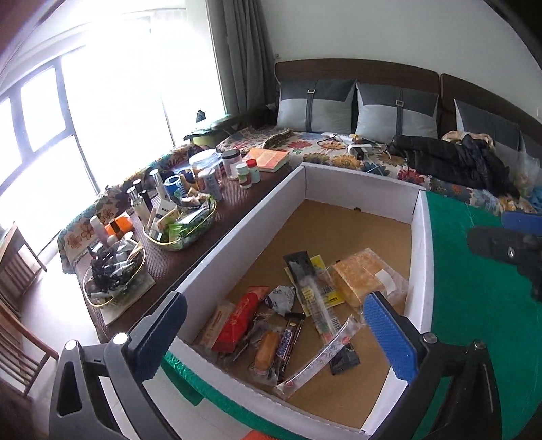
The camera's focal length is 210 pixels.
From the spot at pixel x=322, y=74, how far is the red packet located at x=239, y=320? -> around 163.1 centimeters
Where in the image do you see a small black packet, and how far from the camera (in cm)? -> x=344, y=359, 23.0 centimeters
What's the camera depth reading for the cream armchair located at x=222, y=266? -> can't see any cream armchair
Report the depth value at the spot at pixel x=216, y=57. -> around 124.1 centimeters
